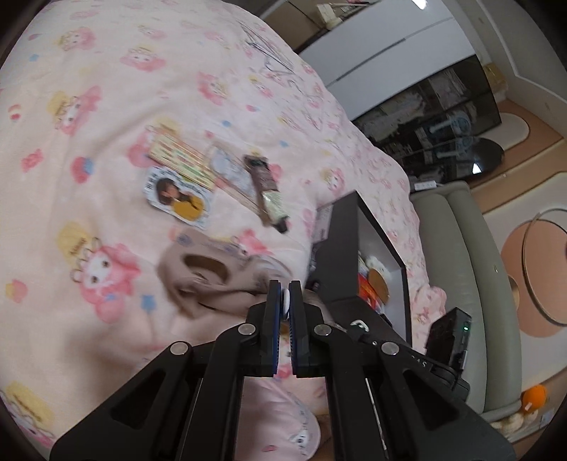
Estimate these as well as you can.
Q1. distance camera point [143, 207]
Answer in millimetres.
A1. 198 millimetres.

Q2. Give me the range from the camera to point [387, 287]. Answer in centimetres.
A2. 50.8 centimetres.

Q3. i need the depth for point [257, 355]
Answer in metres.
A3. 0.067 metres.

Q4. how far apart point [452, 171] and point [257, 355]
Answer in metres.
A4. 2.573 metres.

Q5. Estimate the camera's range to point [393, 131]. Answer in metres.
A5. 1.718 metres.

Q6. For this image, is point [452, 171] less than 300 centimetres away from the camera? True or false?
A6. True.

